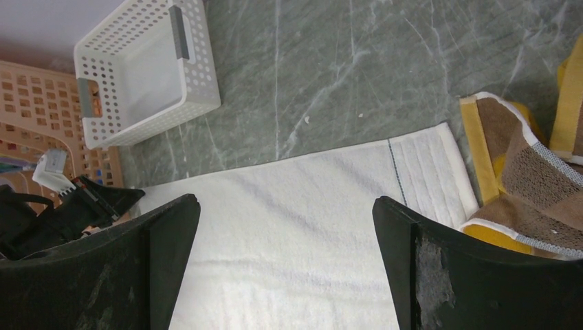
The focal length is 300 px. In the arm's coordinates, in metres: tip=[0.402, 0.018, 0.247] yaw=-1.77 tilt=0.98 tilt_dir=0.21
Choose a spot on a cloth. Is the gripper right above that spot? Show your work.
Cloth: pixel (527, 220)
Going straight down, the gripper lands at: (396, 179)
Gap right in the image ≈ 0.123 m
Gap up in the image ≈ -0.031 m
Image right, in the arm's axes = (cos(yaw), sin(yaw)) = (cos(-1.77), sin(-1.77)) = (-0.198, -0.980)
Image up, in the arm's axes = (-sin(yaw), cos(yaw)) = (0.980, -0.198)
Move = gap right × image right + gap up × image up = 0.123 × (-0.198, -0.980) + (-0.031) × (0.980, -0.198) = (-0.055, -0.114) m
Goal = tip + move = (0.402, 0.018) + (-0.055, -0.114) = (0.347, -0.096) m
Distance to move = √((-0.055)² + (-0.114)²) = 0.127 m
Lined up (within 0.02 m)? 0.127 ≥ 0.02, so no
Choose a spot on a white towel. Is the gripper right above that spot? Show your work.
White towel: pixel (284, 271)
Going straight down, the gripper lands at: (396, 179)
Gap right in the image ≈ -0.159 m
Gap up in the image ≈ -0.140 m
Image right, in the arm's axes = (cos(yaw), sin(yaw)) = (cos(-1.77), sin(-1.77)) = (-0.198, -0.980)
Image up, in the arm's axes = (-sin(yaw), cos(yaw)) = (0.980, -0.198)
Move = gap right × image right + gap up × image up = -0.159 × (-0.198, -0.980) + (-0.140) × (0.980, -0.198) = (-0.106, 0.184) m
Goal = tip + move = (0.402, 0.018) + (-0.106, 0.184) = (0.296, 0.202) m
Distance to move = √((-0.106)² + 0.184²) = 0.212 m
Lined up (within 0.02 m)? 0.212 ≥ 0.02, so no
